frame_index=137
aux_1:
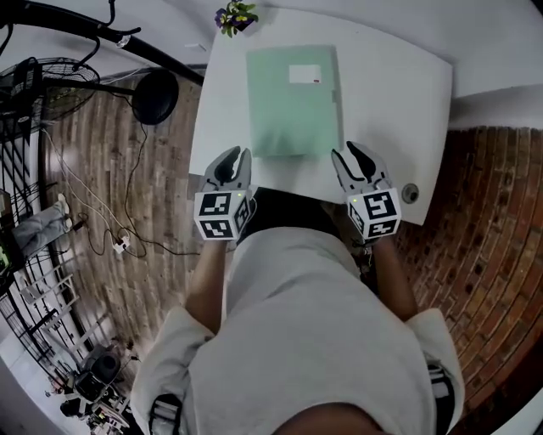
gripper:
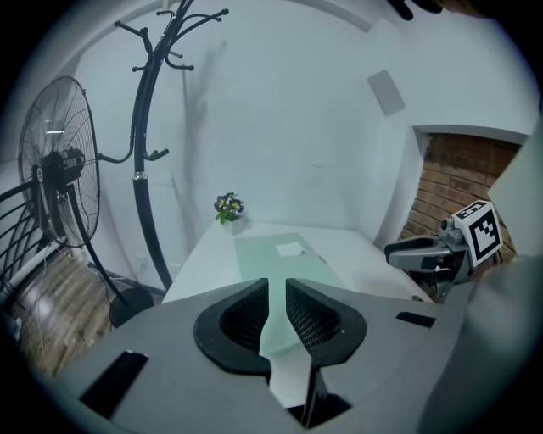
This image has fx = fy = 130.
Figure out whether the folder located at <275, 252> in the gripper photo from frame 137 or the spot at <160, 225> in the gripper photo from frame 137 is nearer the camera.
The folder located at <275, 252> in the gripper photo from frame 137.
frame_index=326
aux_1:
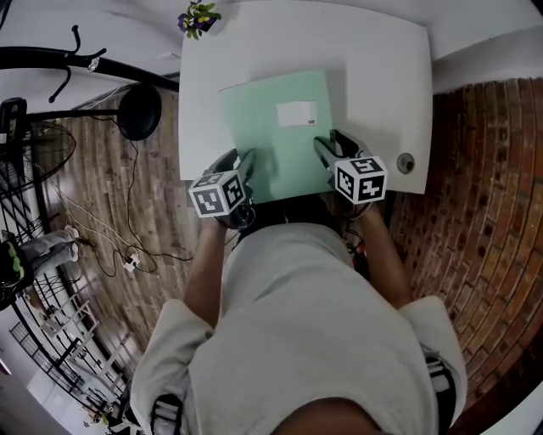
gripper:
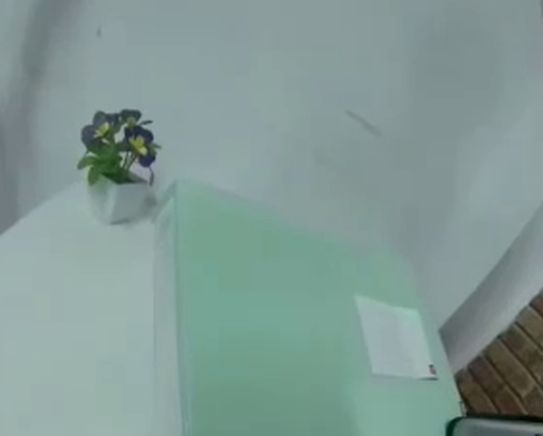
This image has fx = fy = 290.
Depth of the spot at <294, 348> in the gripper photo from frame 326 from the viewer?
132 mm.
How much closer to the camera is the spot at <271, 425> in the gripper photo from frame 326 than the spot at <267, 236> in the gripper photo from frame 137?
322 mm.
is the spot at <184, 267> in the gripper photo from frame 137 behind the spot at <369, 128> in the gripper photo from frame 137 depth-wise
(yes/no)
No.
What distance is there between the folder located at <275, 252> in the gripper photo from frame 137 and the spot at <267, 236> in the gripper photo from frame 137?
79 mm.
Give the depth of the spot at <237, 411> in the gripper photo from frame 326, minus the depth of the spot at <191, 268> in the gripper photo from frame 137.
-193 mm.
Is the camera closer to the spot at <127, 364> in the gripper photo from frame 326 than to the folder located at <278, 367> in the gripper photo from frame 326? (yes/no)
No.
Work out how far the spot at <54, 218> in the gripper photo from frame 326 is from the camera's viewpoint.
340 mm.
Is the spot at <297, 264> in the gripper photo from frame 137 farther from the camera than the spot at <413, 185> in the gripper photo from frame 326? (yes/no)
No.
